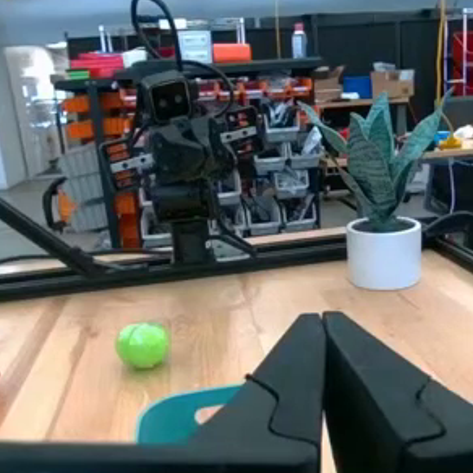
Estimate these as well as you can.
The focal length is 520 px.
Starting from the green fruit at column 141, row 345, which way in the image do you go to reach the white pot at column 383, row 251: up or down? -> up
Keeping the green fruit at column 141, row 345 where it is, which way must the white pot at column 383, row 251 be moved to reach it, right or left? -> left
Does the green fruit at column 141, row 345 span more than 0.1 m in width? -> nope
